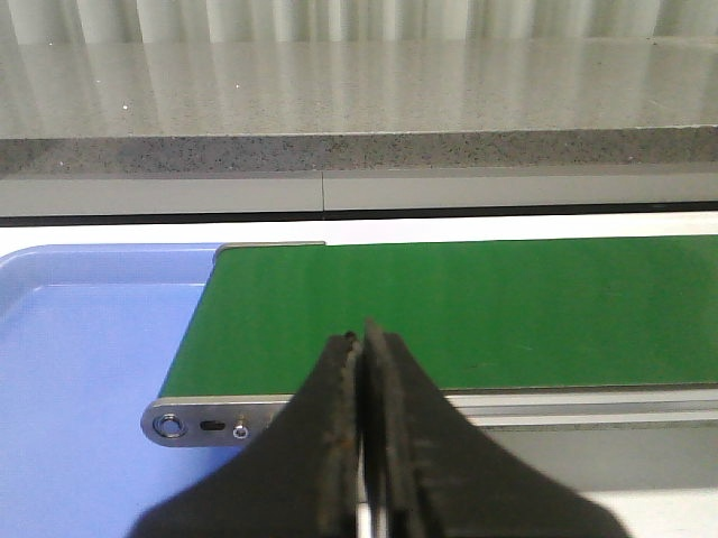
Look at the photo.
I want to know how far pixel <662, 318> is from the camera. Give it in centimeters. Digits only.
31.2

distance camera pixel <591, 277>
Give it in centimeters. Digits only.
35.0

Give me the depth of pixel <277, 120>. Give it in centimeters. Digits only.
58.0

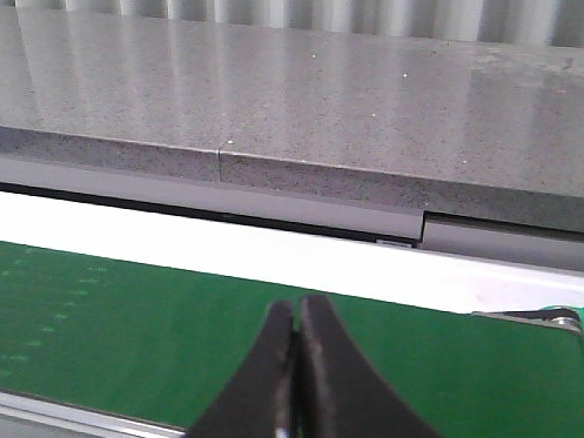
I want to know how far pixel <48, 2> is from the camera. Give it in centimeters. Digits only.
108.2

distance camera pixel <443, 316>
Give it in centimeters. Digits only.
41.3

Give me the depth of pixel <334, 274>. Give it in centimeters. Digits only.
55.8

